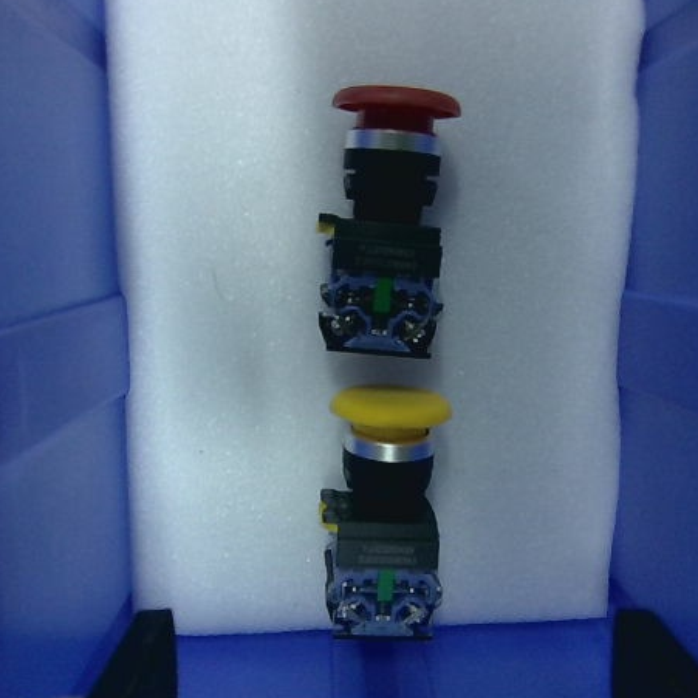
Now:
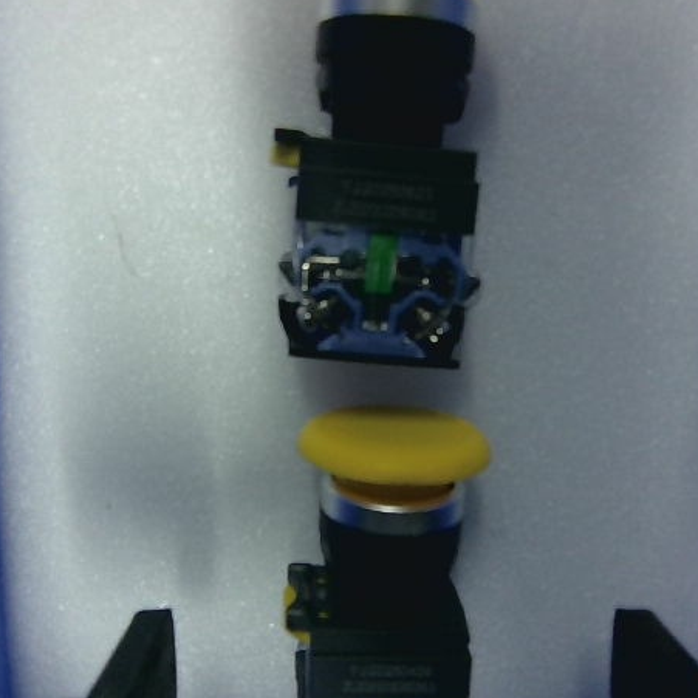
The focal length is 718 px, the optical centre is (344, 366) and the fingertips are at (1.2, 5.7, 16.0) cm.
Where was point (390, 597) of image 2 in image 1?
[387, 504]
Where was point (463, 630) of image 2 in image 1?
[433, 524]
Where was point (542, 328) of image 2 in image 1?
[488, 334]
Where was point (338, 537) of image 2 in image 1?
[354, 464]
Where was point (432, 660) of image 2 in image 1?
[414, 543]
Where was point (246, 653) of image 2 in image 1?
[291, 553]
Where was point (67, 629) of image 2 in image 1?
[169, 535]
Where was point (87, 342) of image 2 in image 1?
[189, 342]
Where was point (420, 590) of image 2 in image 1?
[406, 499]
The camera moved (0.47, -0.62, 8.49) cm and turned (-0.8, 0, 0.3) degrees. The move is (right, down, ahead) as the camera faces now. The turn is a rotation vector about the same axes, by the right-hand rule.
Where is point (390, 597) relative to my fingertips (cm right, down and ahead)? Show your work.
In image 1: (387, 504)
Lens distortion: small
Without the rotation = (387, 504) rotated by (0.8, 0, -0.3) degrees = (388, 493)
Parallax in y = 493 − 597 = -104 px
Pixels from centre = 493 − 366 = 127 px
Depth = (focal length × move down − pixels from centre × move ahead) / parallax = (718 × (-0.62) − 127 × 8.49) / (-104) = (-445.16 − 1078.23) / (-104) = -1523.39 / (-104) = 14.6 cm
Right of the camera = (x − centre x) × depth / focal length = (390 − 344) × 14.6 / 718 = 0.9 cm
Down from the camera = (y − centre y) × depth / focal length = (597 − 366) × 14.6 / 718 = 4.7 cm
Offset = (right, down, depth) − fingertips = (0.9, 4.7, 14.6) − (1.2, 5.7, 16.0) = (-0.3, -1.0, -1.4) cm
If I closed now, would that point be between the fingertips? maybe
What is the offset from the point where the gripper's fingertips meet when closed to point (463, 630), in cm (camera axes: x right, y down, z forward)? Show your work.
In image 1: (433, 524)
Lens distortion: small
Without the rotation = (433, 524) rotated by (0.8, 0, -0.3) degrees = (434, 513)
Parallax in y = 513 − 630 = -117 px
Pixels from centre = 513 − 366 = 147 px
Depth = (focal length × move down − pixels from centre × move ahead) / parallax = (718 × (-0.62) − 147 × 8.49) / (-117) = (-445.16 − 1248.03) / (-117) = -1693.19 / (-117) = 14.5 cm
Right of the camera = (x − centre x) × depth / focal length = (463 − 344) × 14.5 / 718 = 2.4 cm
Down from the camera = (y − centre y) × depth / focal length = (630 − 366) × 14.5 / 718 = 5.3 cm
Offset = (right, down, depth) − fingertips = (2.4, 5.3, 14.5) − (1.2, 5.7, 16.0) = (1.2, -0.4, -1.5) cm
If I closed now, would that point be between the fingertips? yes
